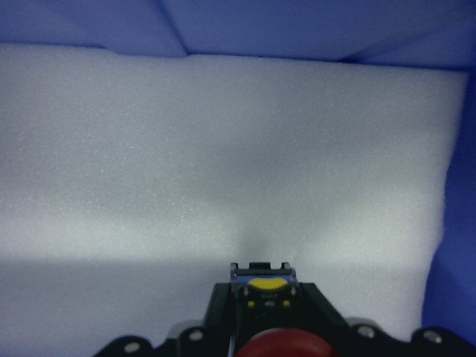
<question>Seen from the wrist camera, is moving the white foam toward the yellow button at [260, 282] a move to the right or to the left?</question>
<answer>right</answer>
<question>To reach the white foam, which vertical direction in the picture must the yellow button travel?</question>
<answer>up</answer>
